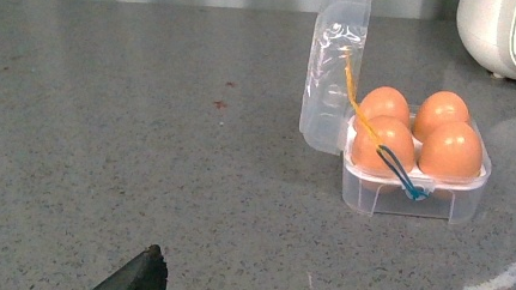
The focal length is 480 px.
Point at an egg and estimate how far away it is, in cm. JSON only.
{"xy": [444, 107], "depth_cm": 34.9}
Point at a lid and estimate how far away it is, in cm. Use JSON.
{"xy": [335, 30], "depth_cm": 31.5}
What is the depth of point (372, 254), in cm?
29.9
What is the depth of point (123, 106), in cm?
45.1
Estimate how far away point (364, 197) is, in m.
0.326
